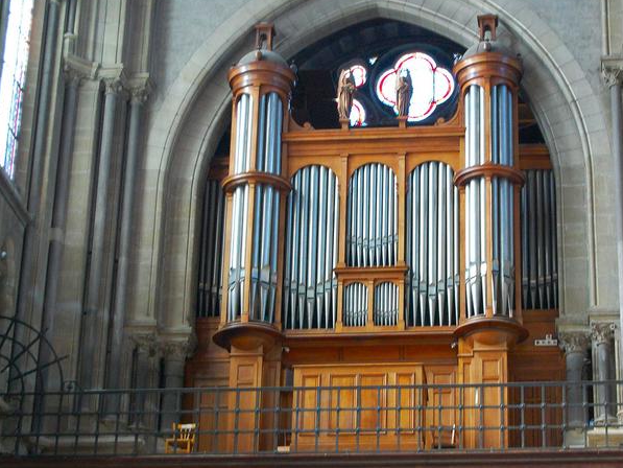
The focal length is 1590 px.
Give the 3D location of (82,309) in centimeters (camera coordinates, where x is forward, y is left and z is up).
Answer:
(2148, 308, -102)

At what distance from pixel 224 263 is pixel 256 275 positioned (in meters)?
0.64

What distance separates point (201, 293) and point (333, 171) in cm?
262

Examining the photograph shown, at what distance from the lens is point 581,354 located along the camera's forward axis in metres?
21.4

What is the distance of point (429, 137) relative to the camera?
23.0 metres

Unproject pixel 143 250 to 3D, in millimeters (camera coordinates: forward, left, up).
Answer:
(22514, 2375, -229)

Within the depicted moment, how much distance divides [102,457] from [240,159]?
5.89m

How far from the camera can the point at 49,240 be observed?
2115 centimetres

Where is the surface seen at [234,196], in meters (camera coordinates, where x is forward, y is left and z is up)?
(22.46, 1.09, 0.52)

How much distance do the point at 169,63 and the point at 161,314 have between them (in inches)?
156

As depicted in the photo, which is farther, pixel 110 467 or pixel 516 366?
pixel 516 366

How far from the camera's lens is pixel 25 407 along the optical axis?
19853 mm

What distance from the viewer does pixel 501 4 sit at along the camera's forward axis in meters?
23.6

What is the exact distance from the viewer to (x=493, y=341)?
21079 mm

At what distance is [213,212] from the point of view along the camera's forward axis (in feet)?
78.2

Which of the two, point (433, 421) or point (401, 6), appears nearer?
point (433, 421)

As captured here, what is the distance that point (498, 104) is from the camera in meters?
22.4

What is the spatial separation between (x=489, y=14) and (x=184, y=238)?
5562 mm

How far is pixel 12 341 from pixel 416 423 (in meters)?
5.21

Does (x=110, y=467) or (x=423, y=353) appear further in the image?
(x=423, y=353)

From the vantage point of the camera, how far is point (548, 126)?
23.1 m
